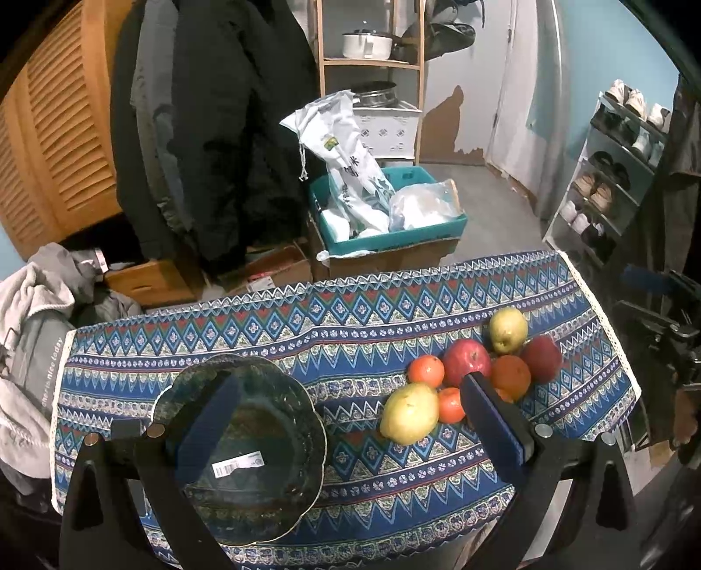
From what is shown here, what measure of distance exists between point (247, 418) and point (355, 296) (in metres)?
0.239

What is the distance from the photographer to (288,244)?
839mm

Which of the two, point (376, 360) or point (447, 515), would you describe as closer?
point (447, 515)

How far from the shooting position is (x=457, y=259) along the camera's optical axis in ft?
3.436

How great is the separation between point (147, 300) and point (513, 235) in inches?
64.90

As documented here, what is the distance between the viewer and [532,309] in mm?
429

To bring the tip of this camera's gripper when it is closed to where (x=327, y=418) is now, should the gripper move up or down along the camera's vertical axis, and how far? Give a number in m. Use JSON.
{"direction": "down", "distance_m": 0.110}

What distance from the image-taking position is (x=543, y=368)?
11.94 inches

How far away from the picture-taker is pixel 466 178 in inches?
59.59

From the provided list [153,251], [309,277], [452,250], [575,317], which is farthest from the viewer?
[309,277]

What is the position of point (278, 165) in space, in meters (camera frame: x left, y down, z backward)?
(0.158, -0.294, -0.542)

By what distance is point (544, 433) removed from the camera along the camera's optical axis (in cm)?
6.1

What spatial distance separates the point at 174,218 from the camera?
1.675 feet

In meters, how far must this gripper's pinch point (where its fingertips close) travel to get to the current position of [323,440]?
0.166

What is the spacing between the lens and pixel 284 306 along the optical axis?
414 mm

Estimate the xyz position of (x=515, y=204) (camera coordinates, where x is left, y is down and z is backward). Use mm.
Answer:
(-1026, -562, -1359)

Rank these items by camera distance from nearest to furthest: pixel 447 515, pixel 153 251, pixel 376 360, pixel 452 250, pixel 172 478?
pixel 172 478 → pixel 447 515 → pixel 376 360 → pixel 153 251 → pixel 452 250

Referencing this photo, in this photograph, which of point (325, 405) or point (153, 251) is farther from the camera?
point (153, 251)

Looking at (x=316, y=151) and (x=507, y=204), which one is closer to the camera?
(x=316, y=151)

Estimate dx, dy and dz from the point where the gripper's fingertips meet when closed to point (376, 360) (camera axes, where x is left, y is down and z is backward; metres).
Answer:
(-0.038, 0.054, -0.231)

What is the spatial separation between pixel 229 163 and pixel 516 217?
145.2 centimetres

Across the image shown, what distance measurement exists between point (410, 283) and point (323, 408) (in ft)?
0.790

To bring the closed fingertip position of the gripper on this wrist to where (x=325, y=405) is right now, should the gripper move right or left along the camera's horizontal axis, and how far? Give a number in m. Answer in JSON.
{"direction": "left", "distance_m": 0.028}

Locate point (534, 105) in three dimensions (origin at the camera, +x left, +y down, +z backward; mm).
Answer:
(-1169, -1196, -1057)

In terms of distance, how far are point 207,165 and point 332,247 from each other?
30.9cm

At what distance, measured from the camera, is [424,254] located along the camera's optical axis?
64.3 centimetres

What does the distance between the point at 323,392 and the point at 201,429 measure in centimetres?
25.1
